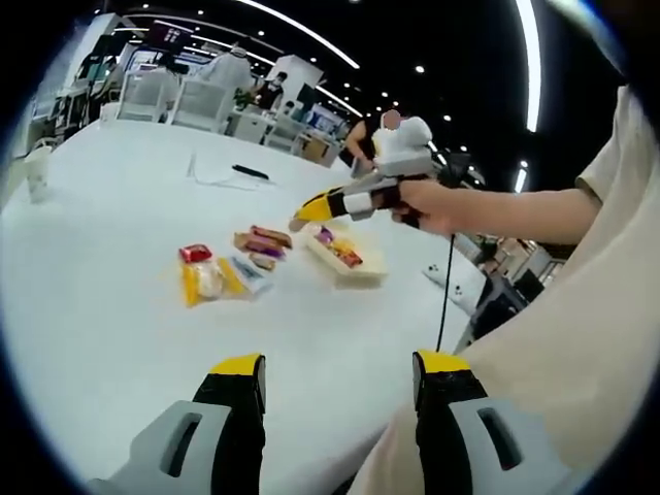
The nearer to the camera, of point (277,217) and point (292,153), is point (277,217).
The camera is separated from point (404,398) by 24.3cm.
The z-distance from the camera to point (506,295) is 220.7cm.
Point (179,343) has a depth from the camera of 16.0cm.
